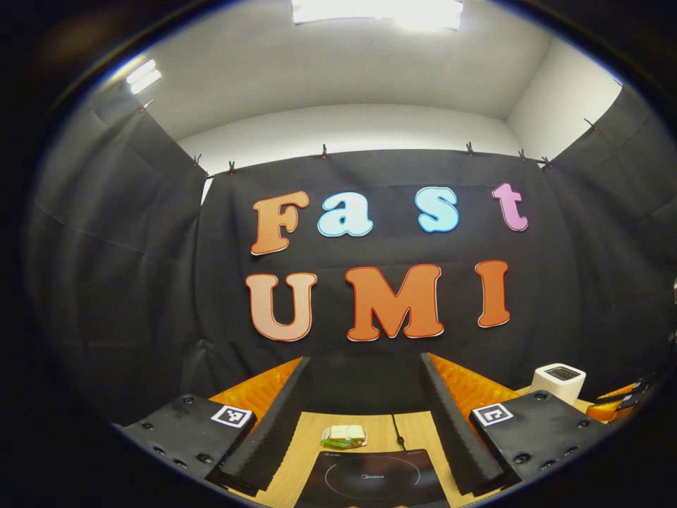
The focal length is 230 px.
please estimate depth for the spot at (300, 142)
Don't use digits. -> one thousand seven hundred one millimetres
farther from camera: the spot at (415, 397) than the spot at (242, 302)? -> no
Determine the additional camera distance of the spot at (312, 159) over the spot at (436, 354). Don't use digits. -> three hundred sixty-nine millimetres
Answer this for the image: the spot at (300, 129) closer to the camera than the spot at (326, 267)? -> no
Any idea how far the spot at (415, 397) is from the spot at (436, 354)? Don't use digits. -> two hundred fourteen millimetres
